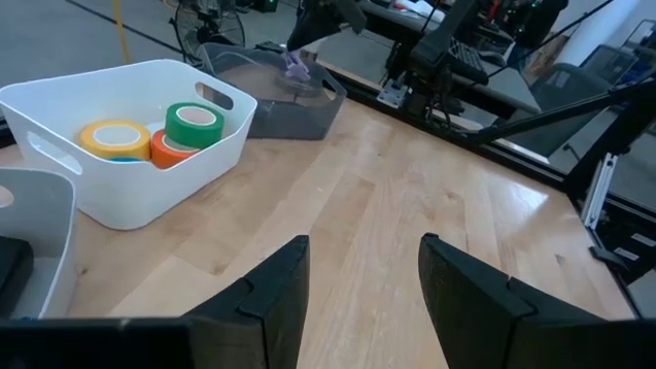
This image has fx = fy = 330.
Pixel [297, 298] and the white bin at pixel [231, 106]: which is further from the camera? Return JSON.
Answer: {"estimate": "white bin at pixel [231, 106]"}
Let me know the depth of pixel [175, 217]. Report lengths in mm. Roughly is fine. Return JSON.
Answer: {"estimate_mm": 318}
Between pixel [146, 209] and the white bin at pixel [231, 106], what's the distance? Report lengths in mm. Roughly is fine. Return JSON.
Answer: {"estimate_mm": 163}
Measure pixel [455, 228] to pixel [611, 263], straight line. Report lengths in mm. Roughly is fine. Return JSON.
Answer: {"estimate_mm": 268}
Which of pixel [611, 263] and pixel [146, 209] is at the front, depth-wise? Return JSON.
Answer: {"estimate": "pixel [146, 209]"}
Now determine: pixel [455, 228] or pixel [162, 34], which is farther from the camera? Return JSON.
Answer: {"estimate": "pixel [162, 34]"}
